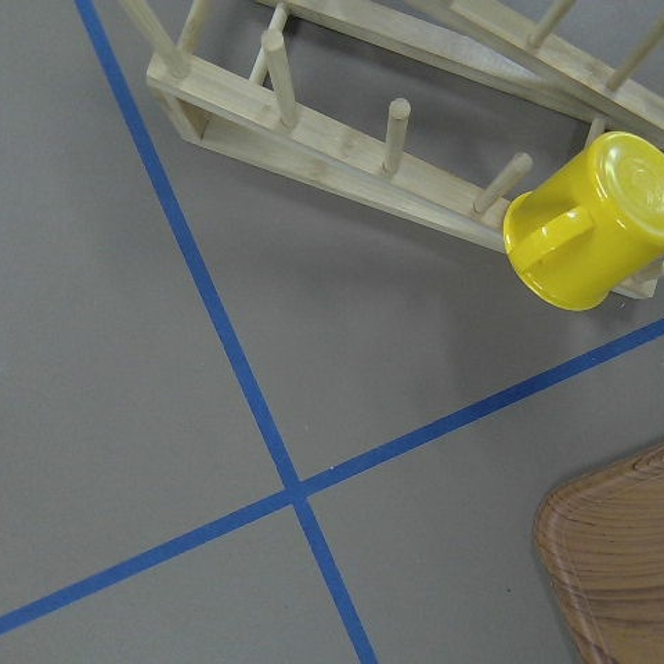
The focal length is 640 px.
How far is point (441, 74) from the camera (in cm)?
41.8
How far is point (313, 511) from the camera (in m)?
0.401
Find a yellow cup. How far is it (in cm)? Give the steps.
Location: (613, 210)
Endpoints: (559, 170), (634, 272)
Size in the image = sqrt((634 - 559)^2 + (272 - 170)^2) = 127 px
Real size ≈ 6.4 cm
Depth = focal length * real size / size in the image = 640 * 6.4 / 127 = 32.3 cm
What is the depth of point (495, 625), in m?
0.404
